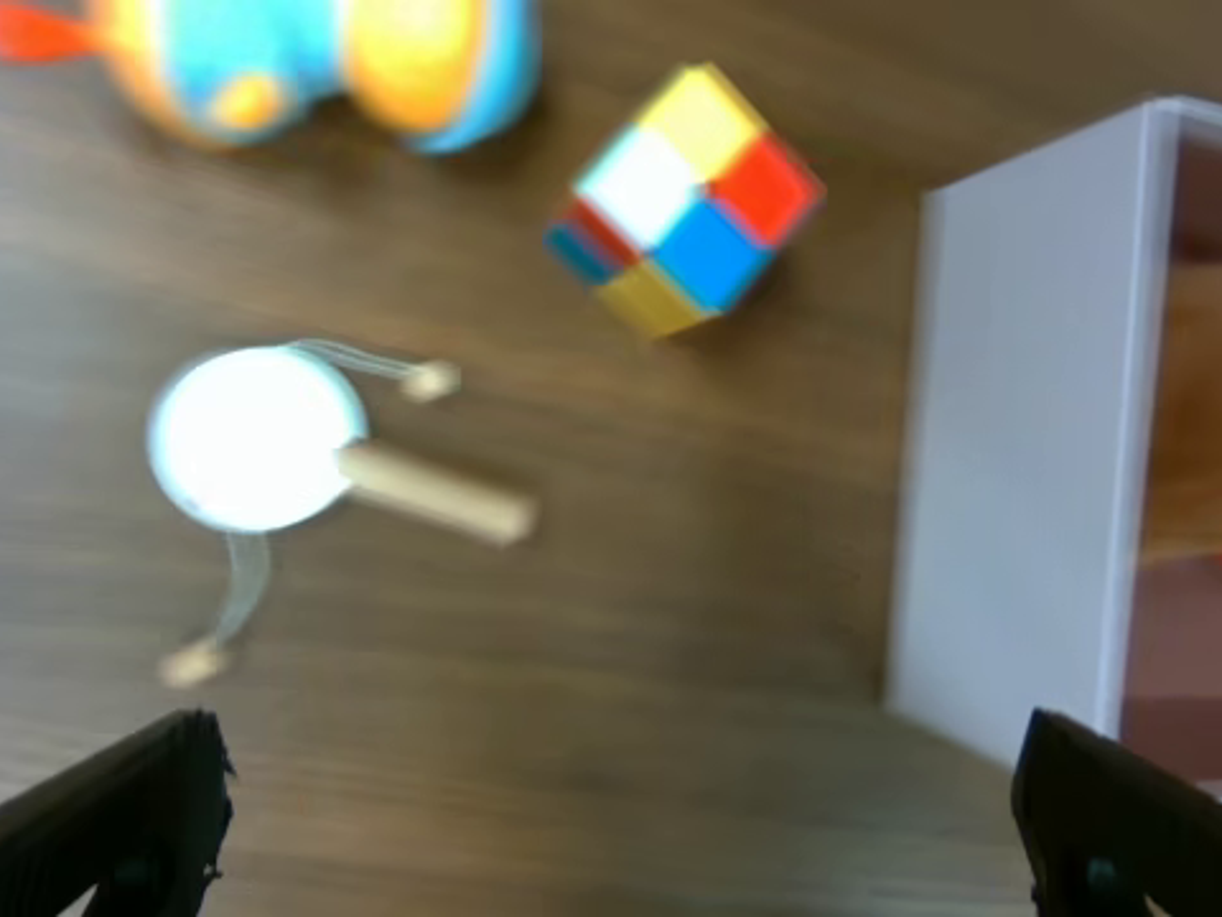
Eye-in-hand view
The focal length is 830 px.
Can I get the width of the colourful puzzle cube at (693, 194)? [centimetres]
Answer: 7.1 centimetres.
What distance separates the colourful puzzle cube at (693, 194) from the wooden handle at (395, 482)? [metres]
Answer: 0.115 metres.
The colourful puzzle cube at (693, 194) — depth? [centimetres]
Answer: 22.4 centimetres.
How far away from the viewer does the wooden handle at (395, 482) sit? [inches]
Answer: 9.3 inches.
